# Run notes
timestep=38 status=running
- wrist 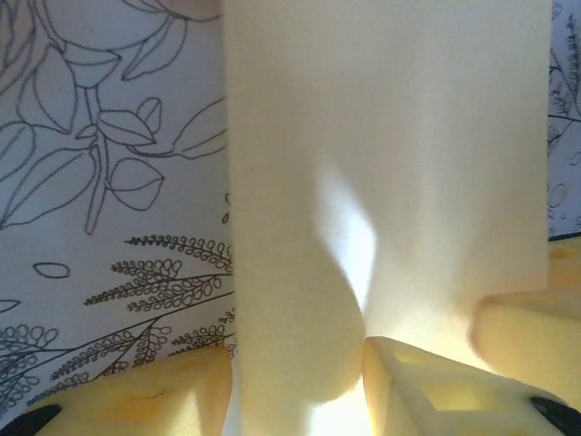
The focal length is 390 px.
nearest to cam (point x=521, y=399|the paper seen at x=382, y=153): point x=521, y=399
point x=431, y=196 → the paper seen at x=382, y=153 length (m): 0.02
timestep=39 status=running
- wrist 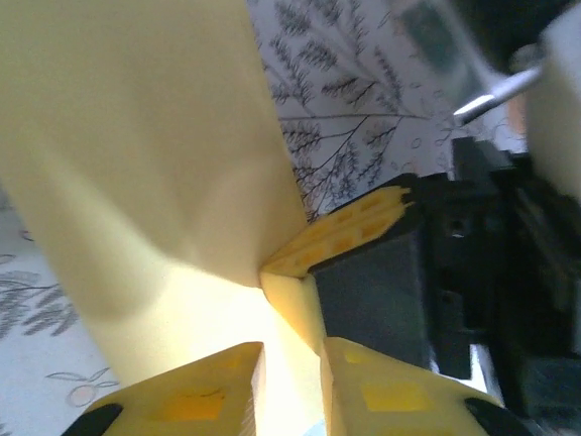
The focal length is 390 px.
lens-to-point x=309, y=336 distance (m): 0.13
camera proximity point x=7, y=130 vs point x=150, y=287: point x=7, y=130
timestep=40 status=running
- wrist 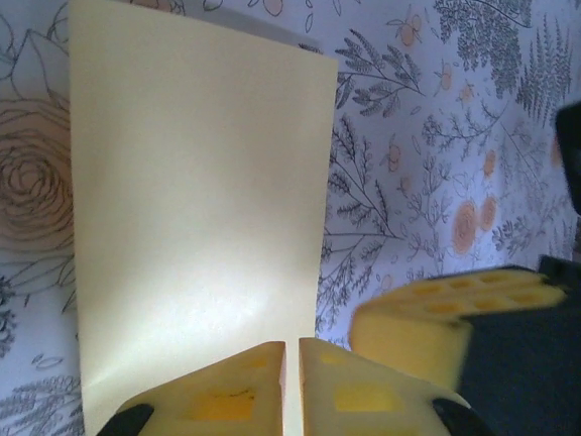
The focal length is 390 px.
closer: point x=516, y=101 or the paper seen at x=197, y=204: paper seen at x=197, y=204
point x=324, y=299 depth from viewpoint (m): 0.18
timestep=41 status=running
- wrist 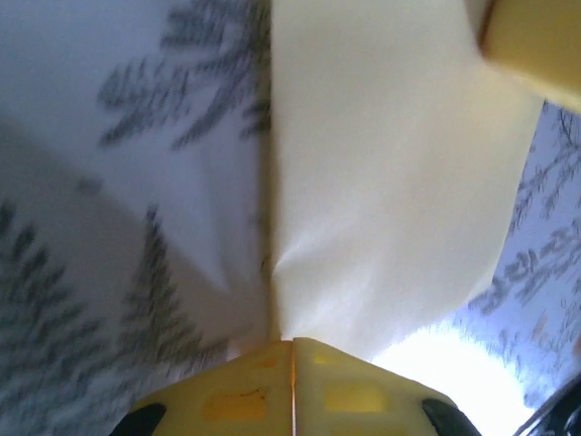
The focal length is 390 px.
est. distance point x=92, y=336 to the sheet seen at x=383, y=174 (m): 0.07
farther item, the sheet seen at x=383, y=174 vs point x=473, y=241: point x=473, y=241
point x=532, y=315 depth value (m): 0.19
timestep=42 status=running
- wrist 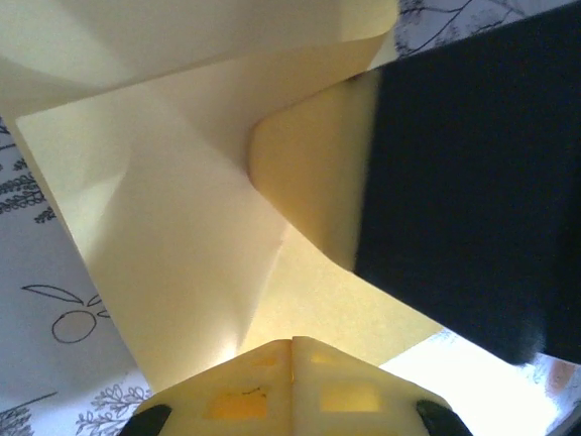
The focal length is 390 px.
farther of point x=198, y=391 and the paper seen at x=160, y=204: paper seen at x=160, y=204
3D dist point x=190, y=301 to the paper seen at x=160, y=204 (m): 0.03
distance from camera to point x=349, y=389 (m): 0.07
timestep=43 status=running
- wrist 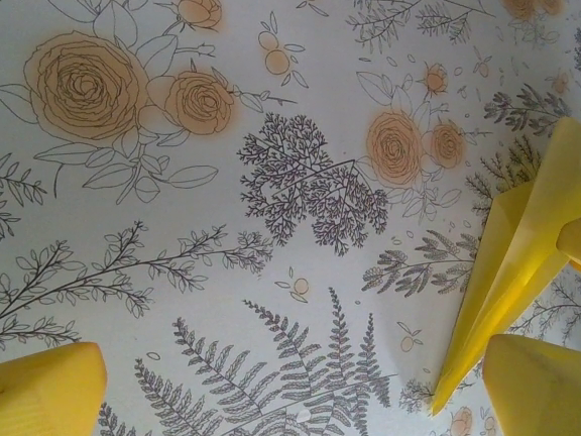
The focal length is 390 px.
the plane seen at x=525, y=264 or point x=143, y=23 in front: point x=143, y=23
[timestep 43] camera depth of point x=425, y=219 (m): 0.22
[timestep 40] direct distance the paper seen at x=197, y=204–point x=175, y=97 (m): 0.03
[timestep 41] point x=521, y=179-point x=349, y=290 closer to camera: point x=349, y=290
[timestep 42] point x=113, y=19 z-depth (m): 0.08
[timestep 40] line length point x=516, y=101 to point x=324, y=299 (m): 0.25
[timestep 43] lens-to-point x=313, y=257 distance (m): 0.18
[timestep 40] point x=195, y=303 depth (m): 0.13
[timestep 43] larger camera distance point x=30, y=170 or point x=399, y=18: point x=399, y=18
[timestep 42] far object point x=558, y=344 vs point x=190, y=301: point x=190, y=301
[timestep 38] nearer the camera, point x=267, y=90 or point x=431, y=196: point x=267, y=90
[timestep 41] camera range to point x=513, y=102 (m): 0.11
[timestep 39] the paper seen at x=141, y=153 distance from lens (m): 0.12
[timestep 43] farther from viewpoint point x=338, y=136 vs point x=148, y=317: point x=338, y=136
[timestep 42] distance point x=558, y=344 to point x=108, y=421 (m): 0.10
